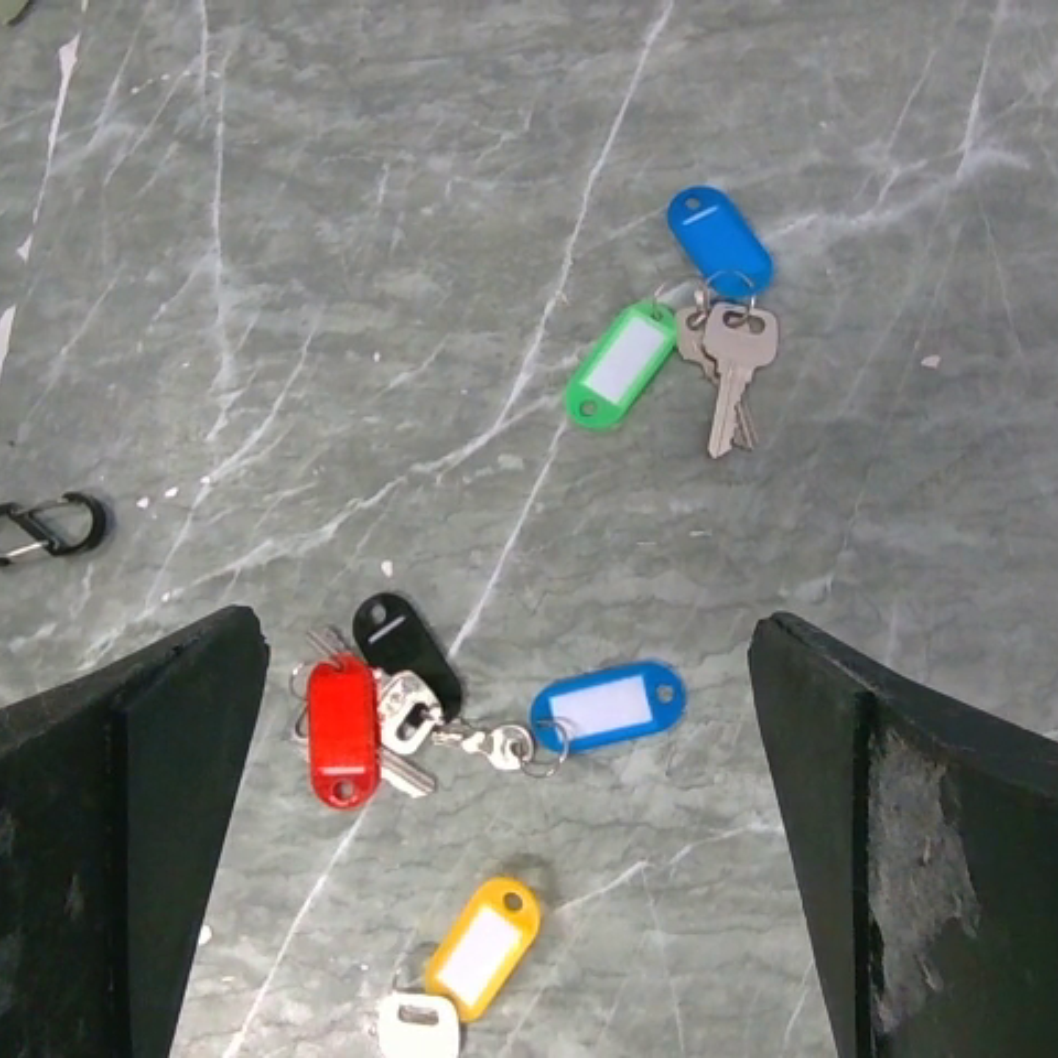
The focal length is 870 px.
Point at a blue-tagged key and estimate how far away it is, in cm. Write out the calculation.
Pixel: (607, 706)
Edges: (532, 726), (684, 687)
Size in the image = √((684 − 532)² + (726 − 687)²) = 157 px
Actual size ≈ 4.9 cm
Depth = focal length × actual size / size in the image = 870 × 4.9 / 157 = 27.2 cm
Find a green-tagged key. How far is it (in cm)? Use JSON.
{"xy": [620, 364], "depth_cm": 29.1}
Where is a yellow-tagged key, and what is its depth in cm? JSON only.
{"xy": [479, 942], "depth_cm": 25.8}
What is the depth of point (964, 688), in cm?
26.3
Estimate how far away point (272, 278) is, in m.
0.317
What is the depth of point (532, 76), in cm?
31.9
